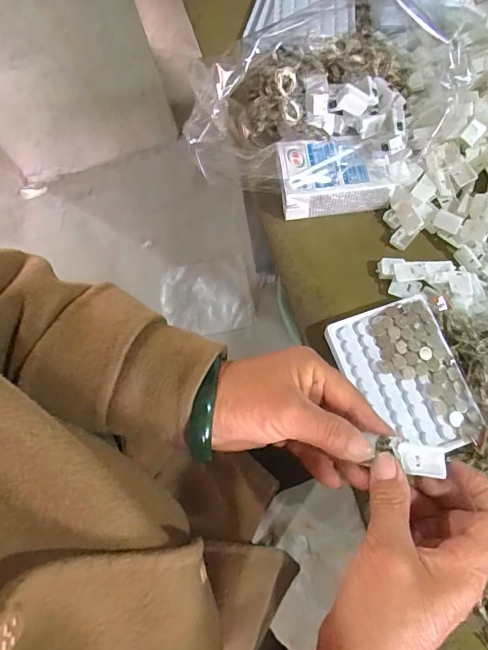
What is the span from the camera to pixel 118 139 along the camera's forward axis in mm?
1226

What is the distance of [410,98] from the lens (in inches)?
16.58

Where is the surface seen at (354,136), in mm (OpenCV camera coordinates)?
(112, -184, 395)

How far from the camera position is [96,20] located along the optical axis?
92.1 cm

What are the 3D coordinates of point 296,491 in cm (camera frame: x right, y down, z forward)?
(13.5, 37.9, 100.2)

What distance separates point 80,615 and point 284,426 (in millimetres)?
125

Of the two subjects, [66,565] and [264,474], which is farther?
[264,474]

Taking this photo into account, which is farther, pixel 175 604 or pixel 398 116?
pixel 398 116

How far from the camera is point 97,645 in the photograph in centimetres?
20.7

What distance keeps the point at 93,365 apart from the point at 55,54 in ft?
3.164

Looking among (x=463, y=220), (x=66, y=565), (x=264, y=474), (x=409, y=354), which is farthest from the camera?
(x=264, y=474)

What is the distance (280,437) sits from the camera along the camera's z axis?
26.2cm

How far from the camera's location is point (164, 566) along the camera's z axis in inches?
8.87

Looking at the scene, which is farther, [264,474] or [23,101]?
[23,101]

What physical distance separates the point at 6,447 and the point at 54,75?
3.464 ft

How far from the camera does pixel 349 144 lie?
394 mm

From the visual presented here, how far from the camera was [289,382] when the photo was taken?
27.1cm

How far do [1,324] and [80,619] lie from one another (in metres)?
0.169

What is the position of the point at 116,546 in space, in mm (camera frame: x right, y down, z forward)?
(-56, 104, 221)

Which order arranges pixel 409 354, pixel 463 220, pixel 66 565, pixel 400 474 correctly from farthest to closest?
pixel 463 220 > pixel 409 354 > pixel 400 474 > pixel 66 565

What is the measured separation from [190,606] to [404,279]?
0.292 metres

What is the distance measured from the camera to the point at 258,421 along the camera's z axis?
0.258 m

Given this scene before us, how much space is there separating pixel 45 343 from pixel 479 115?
0.424 meters
